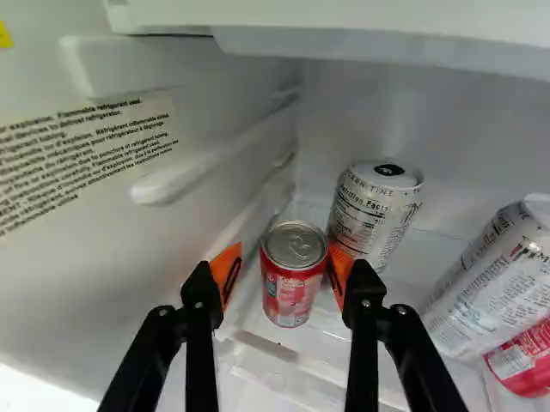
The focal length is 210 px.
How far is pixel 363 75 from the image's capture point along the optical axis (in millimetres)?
270

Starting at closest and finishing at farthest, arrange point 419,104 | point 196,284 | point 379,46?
point 379,46, point 196,284, point 419,104

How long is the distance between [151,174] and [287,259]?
105 mm

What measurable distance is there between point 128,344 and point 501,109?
0.432 m

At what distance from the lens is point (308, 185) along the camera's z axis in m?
0.389

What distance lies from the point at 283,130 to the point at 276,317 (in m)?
0.222

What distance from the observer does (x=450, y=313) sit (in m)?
0.175

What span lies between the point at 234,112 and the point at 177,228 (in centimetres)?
10.1

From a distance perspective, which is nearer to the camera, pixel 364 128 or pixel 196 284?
pixel 196 284

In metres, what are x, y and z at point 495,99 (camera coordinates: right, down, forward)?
(0.255, -0.138, 0.237)

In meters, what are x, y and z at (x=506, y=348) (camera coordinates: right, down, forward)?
(0.196, 0.117, 0.171)

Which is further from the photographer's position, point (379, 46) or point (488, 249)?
point (488, 249)

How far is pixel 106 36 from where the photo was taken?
7.4cm

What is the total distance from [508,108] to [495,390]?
306 mm

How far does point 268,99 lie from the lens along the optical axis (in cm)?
21.4

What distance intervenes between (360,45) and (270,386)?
41.0 cm

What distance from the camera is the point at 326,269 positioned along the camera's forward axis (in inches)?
6.95

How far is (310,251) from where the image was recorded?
163 millimetres

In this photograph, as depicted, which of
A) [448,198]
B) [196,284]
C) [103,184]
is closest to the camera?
[103,184]

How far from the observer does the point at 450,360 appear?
196 mm

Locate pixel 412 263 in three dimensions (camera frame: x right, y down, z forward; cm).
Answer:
(23.6, 8.9, 37.5)

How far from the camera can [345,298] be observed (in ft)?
0.433
